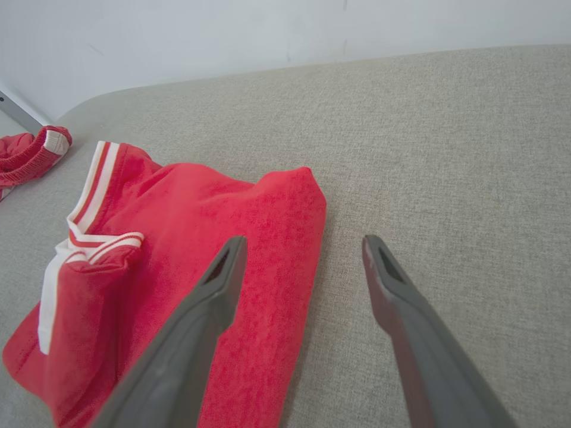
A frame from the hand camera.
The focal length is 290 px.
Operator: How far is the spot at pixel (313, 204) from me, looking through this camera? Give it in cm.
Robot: 15.9 cm.
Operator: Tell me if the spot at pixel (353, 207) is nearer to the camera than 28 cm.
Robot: Yes.
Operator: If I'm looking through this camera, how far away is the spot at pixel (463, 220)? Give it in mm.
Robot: 153 mm.
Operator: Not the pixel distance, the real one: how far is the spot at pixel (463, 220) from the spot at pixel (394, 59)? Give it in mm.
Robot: 211 mm.
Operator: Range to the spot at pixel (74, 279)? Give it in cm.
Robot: 14.0 cm.
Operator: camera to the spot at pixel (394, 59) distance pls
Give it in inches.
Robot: 11.3 in.
